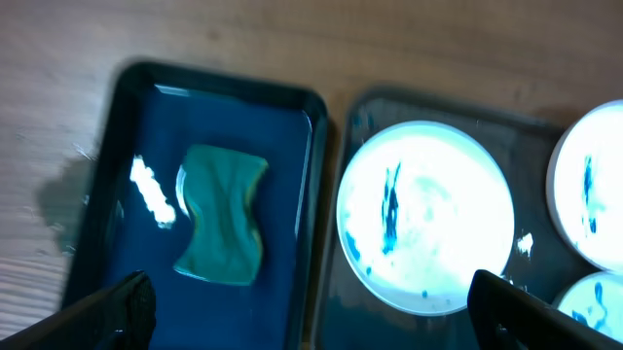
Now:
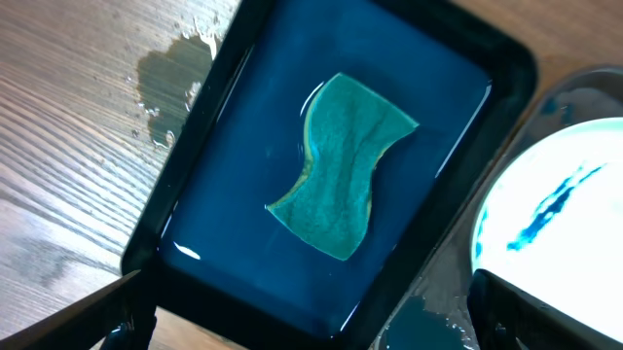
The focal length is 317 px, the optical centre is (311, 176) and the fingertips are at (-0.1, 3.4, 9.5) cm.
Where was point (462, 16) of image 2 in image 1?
[260, 84]
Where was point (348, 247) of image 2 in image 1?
[248, 271]
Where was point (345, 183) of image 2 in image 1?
[227, 221]
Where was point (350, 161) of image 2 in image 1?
[225, 203]
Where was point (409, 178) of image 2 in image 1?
[282, 202]
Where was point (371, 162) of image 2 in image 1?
[238, 198]
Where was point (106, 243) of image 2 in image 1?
out of view
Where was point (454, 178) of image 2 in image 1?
[311, 187]
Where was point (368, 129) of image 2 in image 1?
[229, 176]
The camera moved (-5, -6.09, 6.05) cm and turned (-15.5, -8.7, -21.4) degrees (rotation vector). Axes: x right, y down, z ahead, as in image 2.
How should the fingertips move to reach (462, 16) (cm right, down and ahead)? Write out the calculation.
Match in image 1: (260, 84)
Lens distortion: small
Without the rotation = (260, 84) rotated by (15.5, 8.7, 21.4) degrees = (363, -22)
Disparity in x = 363 - 462 = -99 px
Pixels from centre = 363 - 311 = 52 px
Depth = (focal length * move right - pixels from centre * move ahead) / disparity = (317 * (-5) - 52 * 6.05) / (-99) = (-1585 - 314.6) / (-99) = -1899.6 / (-99) = 19.2 cm
Right of the camera ~ 9.3 cm
Down from the camera ~ -9.8 cm
Offset = (right, down, depth) - fingertips = (9.3, -9.8, 19.2) - (-0.1, 3.4, 9.5) = (9.4, -13.2, 9.7) cm
If I closed now, would that point be between the fingertips? no
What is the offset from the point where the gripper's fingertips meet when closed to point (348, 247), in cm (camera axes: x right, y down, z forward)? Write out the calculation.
Match in image 1: (248, 271)
Lens distortion: small
Without the rotation = (248, 271) rotated by (15.5, 8.7, 21.4) degrees = (284, 164)
Disparity in y = 164 - 247 = -83 px
Pixels from centre = 164 - 176 = -12 px
Depth = (focal length * move down - pixels from centre * move ahead) / disparity = (317 * (-6.09) - (-12) * 6.05) / (-83) = (-1930.53 - (-72.6)) / (-83) = -1857.93 / (-83) = 22.4 cm
Right of the camera = (x - centre x) * depth / focal length = (348 - 311) * 22.4 / 317 = 2.6 cm
Down from the camera = (y - centre y) * depth / focal length = (247 - 176) * 22.4 / 317 = 5.0 cm
Offset = (right, down, depth) - fingertips = (2.6, 5.0, 22.4) - (-0.1, 3.4, 9.5) = (2.7, 1.6, 12.9) cm
If I closed now, would that point be between the fingertips? no
